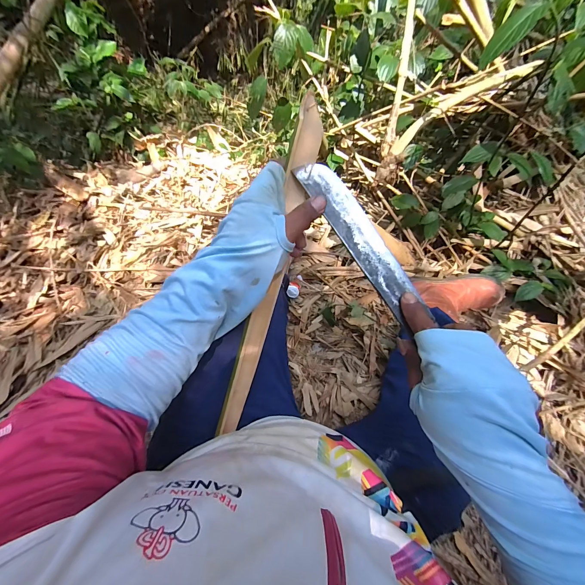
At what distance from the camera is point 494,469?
23.6 cm

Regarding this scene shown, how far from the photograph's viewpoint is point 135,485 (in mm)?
211

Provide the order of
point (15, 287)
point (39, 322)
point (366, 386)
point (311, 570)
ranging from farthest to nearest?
1. point (15, 287)
2. point (39, 322)
3. point (366, 386)
4. point (311, 570)

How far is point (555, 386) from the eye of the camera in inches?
32.76

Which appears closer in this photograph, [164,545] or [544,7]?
[164,545]

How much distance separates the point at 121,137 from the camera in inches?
70.38

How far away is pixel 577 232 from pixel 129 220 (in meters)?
1.633

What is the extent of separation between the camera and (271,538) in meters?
0.191

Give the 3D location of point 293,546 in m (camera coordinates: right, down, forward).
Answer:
(0.001, 0.169, 0.193)

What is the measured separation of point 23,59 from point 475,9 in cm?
191.0

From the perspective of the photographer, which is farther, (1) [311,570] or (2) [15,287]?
(2) [15,287]

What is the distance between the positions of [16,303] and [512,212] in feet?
5.556

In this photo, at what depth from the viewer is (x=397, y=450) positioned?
1.604 ft

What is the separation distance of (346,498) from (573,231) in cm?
105.2

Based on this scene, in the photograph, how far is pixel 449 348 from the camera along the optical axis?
25.2 cm

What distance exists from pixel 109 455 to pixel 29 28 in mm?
2069

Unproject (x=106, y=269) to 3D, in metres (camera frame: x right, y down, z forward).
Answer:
(-0.665, -0.081, 1.044)

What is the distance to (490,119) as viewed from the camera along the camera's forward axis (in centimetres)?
96.3

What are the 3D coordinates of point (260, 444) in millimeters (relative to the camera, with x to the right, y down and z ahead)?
(-35, 165, 318)

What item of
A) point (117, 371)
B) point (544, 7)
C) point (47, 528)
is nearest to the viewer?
point (47, 528)

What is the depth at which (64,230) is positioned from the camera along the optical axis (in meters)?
1.238

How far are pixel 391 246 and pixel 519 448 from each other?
2.339 ft

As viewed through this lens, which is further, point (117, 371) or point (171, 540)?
point (117, 371)
